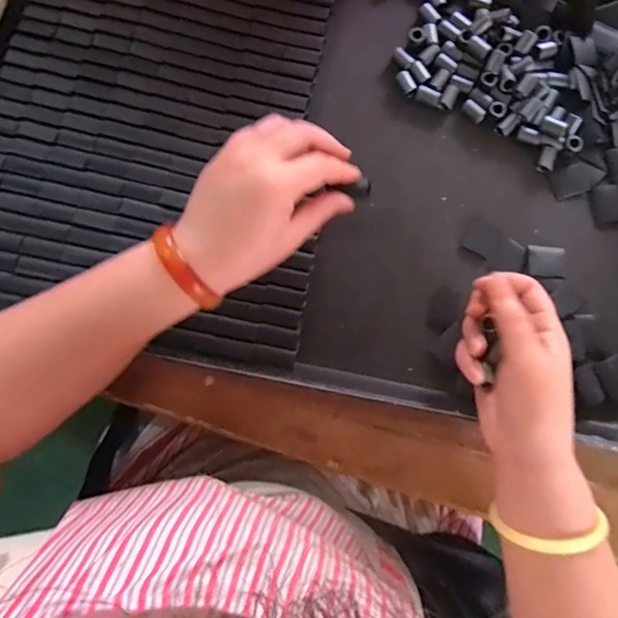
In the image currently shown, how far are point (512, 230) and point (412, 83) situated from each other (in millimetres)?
156

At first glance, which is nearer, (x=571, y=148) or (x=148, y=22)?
(x=571, y=148)

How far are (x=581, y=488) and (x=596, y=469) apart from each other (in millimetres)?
115

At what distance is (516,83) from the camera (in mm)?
391

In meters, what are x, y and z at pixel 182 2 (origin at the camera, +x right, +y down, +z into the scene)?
(-0.108, -0.265, 0.417)

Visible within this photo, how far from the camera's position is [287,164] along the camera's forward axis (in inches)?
12.46

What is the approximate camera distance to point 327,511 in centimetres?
40.6

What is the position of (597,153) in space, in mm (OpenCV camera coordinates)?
(256, -137, 397)

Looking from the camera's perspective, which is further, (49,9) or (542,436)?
(49,9)

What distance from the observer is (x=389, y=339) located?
1.373ft

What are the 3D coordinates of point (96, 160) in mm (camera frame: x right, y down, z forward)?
(-169, -125, 427)

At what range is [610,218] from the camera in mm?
397

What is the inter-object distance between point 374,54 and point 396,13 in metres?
0.047

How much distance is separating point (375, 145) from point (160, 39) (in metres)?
0.207

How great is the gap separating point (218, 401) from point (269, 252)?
16.6cm

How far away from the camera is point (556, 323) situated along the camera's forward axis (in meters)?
0.326

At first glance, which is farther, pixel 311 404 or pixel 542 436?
pixel 311 404

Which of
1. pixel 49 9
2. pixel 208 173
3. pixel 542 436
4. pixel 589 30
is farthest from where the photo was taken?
pixel 49 9

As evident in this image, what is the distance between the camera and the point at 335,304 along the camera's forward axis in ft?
1.378

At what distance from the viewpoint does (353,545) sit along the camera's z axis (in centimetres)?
40.2

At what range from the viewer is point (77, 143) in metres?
0.429

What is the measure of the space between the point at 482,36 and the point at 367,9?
0.107 m

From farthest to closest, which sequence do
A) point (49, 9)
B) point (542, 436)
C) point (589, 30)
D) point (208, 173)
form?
point (49, 9) > point (589, 30) > point (208, 173) > point (542, 436)
